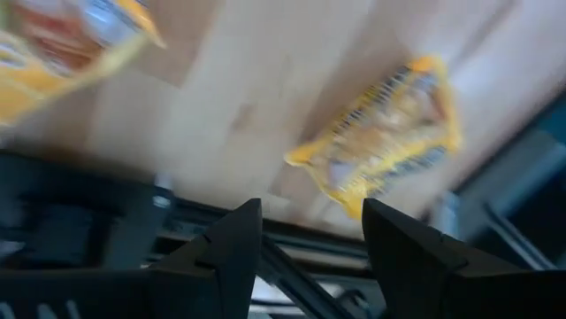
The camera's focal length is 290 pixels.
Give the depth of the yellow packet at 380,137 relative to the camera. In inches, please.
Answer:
The yellow packet at 380,137 sits about 8.5 in away.
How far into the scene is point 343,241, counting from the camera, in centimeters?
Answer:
It's about 35.0 cm away.
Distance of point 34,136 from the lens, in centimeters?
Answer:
That's 18.9 cm.
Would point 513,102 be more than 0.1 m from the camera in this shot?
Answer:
yes
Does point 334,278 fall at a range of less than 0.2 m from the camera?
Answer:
no
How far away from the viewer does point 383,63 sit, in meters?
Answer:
It's about 0.217 m away.
